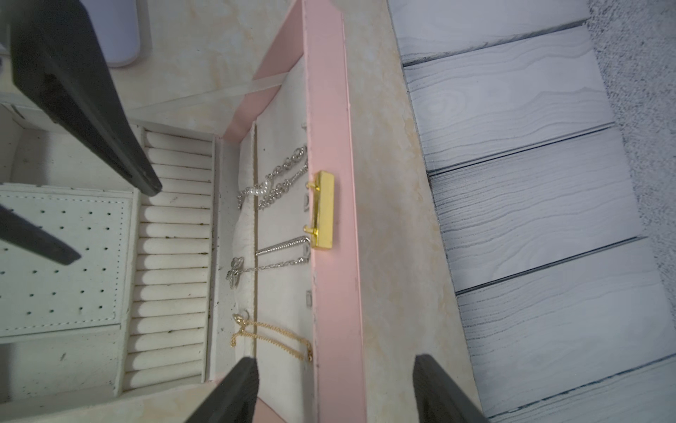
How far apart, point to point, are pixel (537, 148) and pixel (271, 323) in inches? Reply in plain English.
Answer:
Best guess: 15.7 inches.
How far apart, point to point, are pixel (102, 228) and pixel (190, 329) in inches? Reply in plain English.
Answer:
Best guess: 4.4 inches.
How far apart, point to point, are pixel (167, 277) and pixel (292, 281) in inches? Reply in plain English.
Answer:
Best guess: 5.9 inches.
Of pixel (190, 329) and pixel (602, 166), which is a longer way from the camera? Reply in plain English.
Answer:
That's pixel (602, 166).
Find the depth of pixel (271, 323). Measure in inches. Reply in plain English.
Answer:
Approximately 6.5 inches.
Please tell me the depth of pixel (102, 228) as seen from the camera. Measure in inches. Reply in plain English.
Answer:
Approximately 8.0 inches.
